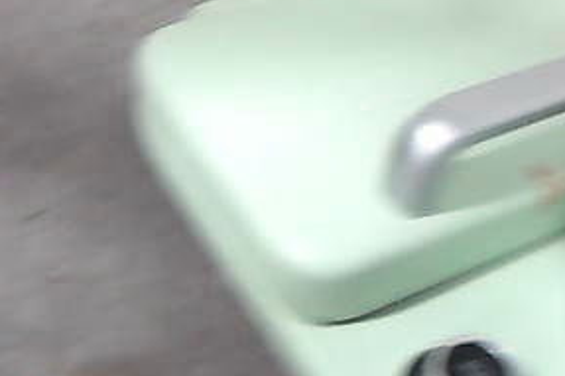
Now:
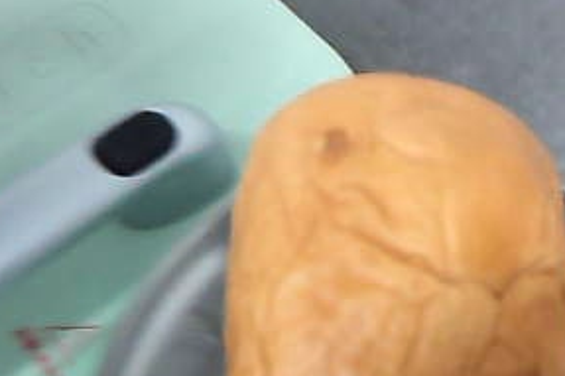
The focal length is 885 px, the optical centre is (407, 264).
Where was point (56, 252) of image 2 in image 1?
out of view
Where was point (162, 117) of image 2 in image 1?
out of view
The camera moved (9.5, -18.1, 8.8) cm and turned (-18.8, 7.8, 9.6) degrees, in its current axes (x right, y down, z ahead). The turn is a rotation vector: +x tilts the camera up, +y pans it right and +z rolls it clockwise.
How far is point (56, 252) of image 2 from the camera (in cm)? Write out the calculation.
Match in image 1: out of view, so can't triangulate
Depth ≈ 22.9 cm
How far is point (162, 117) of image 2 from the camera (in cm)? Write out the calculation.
Match in image 1: out of view, so can't triangulate
Depth ≈ 24.4 cm
